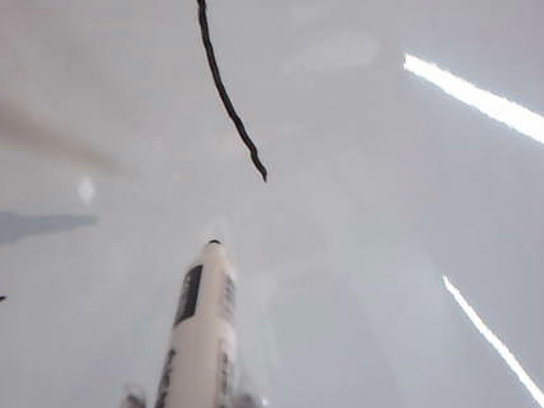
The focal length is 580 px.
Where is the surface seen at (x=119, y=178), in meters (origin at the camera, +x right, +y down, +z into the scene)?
(-0.057, -0.009, 0.213)

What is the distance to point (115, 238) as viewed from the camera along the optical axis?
221 millimetres

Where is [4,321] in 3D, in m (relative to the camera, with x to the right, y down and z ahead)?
(-0.104, 0.046, 0.225)

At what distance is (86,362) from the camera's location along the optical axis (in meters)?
0.237

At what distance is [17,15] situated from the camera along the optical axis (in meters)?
0.186

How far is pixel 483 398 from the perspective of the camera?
290 mm

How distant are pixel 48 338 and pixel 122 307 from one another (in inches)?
1.23

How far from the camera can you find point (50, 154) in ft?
0.670

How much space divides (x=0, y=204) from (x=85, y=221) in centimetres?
3.0

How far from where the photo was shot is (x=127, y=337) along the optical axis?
0.238m

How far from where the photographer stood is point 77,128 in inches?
7.98

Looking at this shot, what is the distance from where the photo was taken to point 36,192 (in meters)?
0.208

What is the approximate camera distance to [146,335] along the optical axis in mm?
239

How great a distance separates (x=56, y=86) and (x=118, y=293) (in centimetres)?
8.4

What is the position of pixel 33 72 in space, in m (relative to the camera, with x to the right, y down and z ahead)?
(-0.081, -0.045, 0.193)
